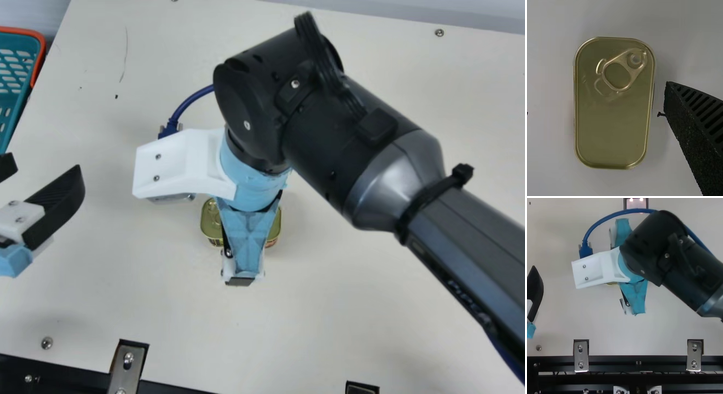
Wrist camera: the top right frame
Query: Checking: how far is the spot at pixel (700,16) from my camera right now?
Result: 19.5 cm
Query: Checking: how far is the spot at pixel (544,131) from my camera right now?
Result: 21.5 cm
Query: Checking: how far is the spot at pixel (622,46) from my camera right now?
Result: 14.6 cm
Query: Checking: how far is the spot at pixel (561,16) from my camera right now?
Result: 18.5 cm
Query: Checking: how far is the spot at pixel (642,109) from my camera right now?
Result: 16.3 cm
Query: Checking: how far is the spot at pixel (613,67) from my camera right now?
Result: 15.2 cm
